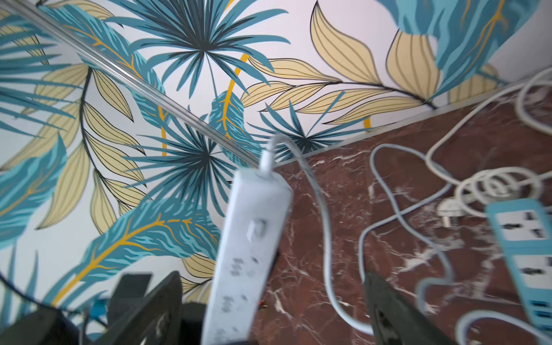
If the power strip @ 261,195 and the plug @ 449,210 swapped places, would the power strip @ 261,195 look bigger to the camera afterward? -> no
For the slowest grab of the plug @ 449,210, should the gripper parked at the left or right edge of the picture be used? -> left
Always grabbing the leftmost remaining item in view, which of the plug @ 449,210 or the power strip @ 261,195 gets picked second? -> the plug
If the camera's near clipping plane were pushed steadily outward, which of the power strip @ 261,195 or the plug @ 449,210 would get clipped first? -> the power strip
